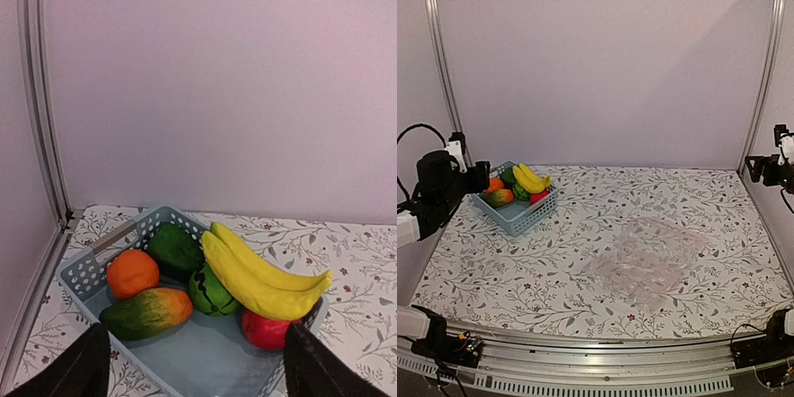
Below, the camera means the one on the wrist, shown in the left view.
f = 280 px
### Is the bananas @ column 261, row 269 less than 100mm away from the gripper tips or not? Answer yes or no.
No.

